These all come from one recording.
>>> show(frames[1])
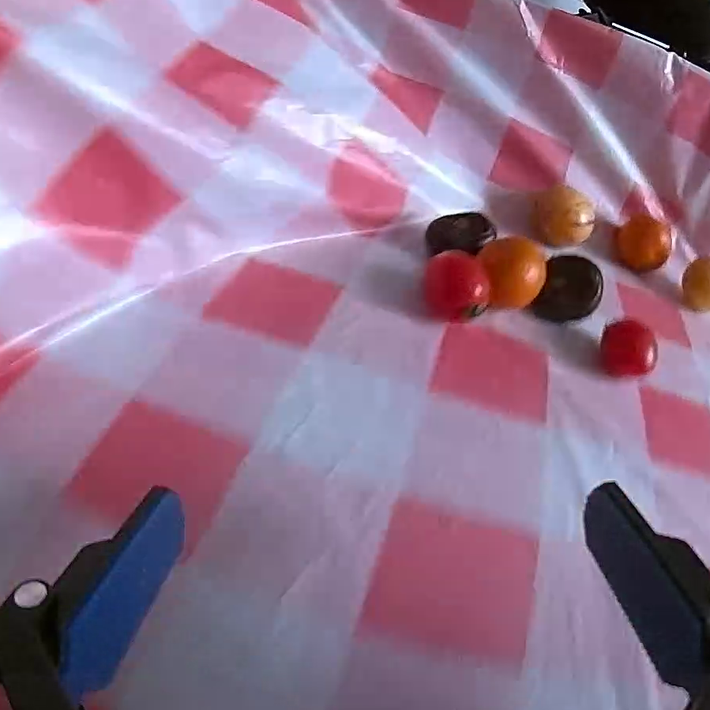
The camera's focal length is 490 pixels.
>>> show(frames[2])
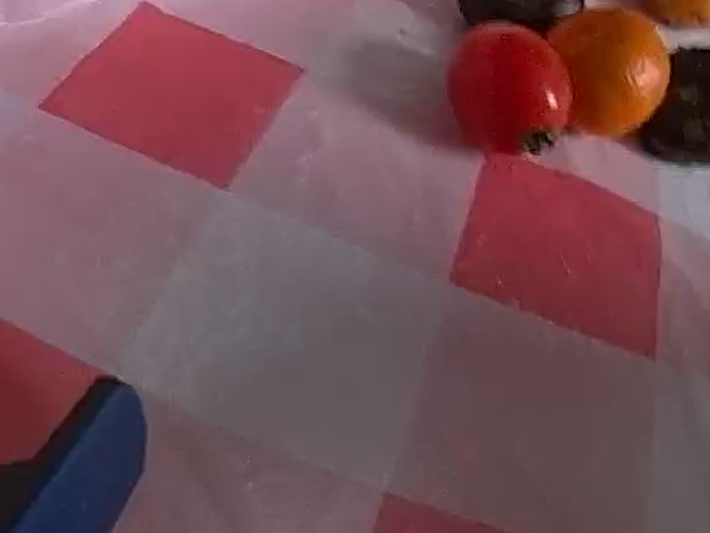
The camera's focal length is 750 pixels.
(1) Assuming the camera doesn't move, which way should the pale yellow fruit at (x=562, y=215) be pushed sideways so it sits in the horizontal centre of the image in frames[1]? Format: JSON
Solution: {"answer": "left"}
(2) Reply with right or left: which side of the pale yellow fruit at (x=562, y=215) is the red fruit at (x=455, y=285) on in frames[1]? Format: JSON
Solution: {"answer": "left"}
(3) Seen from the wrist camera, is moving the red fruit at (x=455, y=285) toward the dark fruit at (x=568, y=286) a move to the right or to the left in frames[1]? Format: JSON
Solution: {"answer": "right"}
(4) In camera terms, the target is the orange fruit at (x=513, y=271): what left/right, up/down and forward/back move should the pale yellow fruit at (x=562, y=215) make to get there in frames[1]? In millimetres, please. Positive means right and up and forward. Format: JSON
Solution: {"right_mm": -58, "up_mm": -54, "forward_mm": -71}
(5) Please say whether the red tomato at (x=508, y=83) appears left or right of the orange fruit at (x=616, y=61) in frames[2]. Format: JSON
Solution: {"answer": "left"}
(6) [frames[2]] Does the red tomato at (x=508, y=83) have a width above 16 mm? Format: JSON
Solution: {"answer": true}
